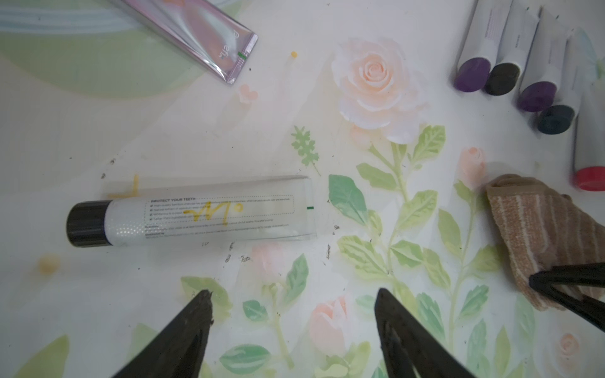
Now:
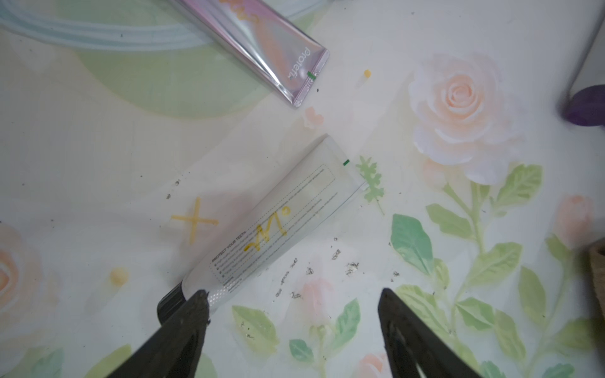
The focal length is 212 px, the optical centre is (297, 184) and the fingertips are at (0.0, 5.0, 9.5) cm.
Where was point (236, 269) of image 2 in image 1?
[179, 234]
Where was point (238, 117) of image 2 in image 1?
[172, 96]
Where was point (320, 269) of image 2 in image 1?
[266, 231]
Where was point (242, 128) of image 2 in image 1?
[177, 106]
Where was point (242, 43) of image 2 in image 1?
[172, 28]
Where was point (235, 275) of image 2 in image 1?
[179, 243]
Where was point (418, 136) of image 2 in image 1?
[343, 106]
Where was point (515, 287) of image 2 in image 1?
[435, 227]
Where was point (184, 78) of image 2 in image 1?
[113, 60]
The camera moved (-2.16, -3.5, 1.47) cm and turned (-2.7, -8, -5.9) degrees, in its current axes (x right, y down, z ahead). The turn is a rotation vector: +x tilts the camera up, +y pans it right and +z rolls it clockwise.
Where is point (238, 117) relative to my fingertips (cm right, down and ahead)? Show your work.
In image 1: (172, 96)
Lens distortion: small
Corrected for the turn = (172, 96) rotated by (2.7, 8, 5.9) degrees = (216, 80)
Parallax in y = 80 - 117 = -37 px
Pixels from centre = 80 - 184 = -104 px
Depth = (focal length * move down - pixels from centre * move ahead) / parallax = (212 * (-3.5) - (-104) * 1.47) / (-37) = (-742 - (-152.88)) / (-37) = -589.12 / (-37) = 15.9 cm
Right of the camera ≈ -4.5 cm
Down from the camera ≈ -4.7 cm
From the fingertips = (right, down, depth) - fingertips = (-4.5, -4.7, 15.9) - (0.0, 5.0, 9.5) = (-4.5, -9.7, 6.4) cm
Would closing now pinch that exact spot? no
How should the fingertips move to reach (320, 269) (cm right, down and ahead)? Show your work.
In image 1: (266, 231)
Lens distortion: small
Corrected for the turn = (266, 231) rotated by (2.7, 8, 5.9) degrees = (292, 218)
Parallax in y = 218 - 269 = -51 px
Pixels from centre = 218 - 184 = 34 px
Depth = (focal length * move down - pixels from centre * move ahead) / parallax = (212 * (-3.5) - 34 * 1.47) / (-51) = (-742 - 49.98) / (-51) = -791.98 / (-51) = 15.5 cm
Right of the camera ≈ 1.7 cm
Down from the camera ≈ 5.8 cm
From the fingertips = (right, down, depth) - fingertips = (1.7, 5.8, 15.5) - (0.0, 5.0, 9.5) = (1.7, 0.8, 6.0) cm
Would closing now pinch that exact spot? no
